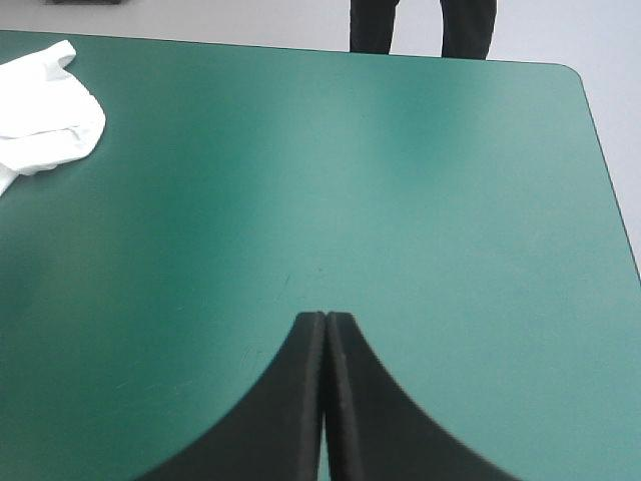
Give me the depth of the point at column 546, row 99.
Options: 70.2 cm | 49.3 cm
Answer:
70.2 cm
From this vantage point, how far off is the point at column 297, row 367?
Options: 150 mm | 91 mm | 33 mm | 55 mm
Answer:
91 mm
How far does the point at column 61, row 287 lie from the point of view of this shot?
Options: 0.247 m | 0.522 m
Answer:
0.522 m
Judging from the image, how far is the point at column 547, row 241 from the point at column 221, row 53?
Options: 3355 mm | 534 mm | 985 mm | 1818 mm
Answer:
534 mm
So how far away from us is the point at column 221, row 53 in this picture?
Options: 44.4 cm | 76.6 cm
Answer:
76.6 cm
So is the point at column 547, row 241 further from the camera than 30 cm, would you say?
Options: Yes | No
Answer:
Yes
